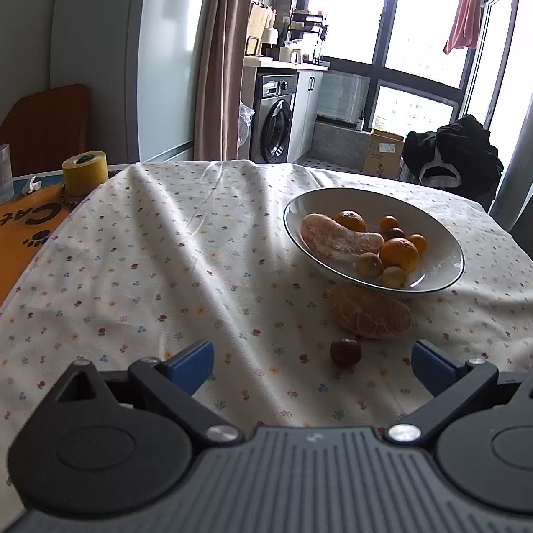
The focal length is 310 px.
The width across the small dark red fruit at 346,352 works out to 26 millimetres.
Between the floral tablecloth at 150,257 and the small dark red fruit at 346,352, the one more in the foreground is the small dark red fruit.
The distance of the small dark red fruit at 346,352 from the floral tablecloth at 150,257 is about 221 millimetres.
